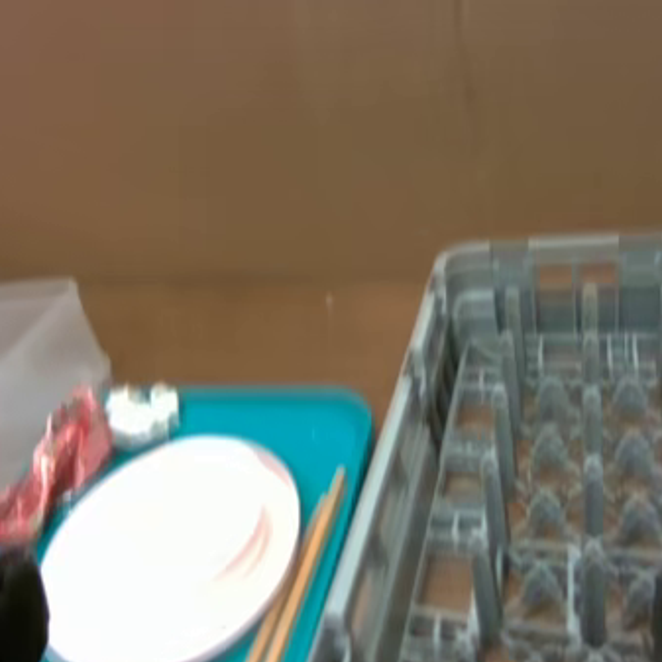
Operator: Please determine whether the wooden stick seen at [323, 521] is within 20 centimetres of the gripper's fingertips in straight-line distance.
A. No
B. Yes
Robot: A.
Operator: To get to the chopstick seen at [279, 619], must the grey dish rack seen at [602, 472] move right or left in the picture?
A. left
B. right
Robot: A.
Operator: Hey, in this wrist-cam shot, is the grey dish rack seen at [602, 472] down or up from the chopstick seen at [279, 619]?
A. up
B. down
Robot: A.
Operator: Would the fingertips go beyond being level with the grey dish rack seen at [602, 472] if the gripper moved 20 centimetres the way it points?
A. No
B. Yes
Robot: A.
